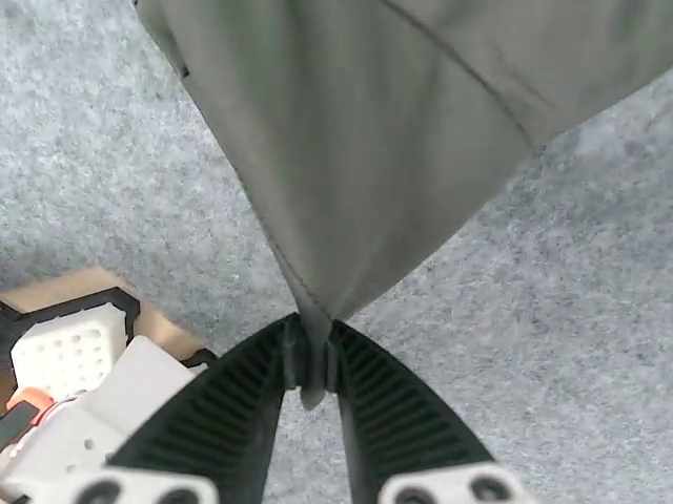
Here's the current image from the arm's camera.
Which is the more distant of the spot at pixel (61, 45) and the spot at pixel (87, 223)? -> the spot at pixel (87, 223)
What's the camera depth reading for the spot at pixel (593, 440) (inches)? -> roughly 10.1 inches
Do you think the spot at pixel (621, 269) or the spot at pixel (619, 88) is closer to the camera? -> the spot at pixel (619, 88)
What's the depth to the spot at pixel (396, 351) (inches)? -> roughly 9.2 inches
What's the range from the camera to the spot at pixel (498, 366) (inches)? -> roughly 9.3 inches
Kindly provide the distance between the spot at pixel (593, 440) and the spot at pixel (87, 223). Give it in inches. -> roughly 10.9 inches
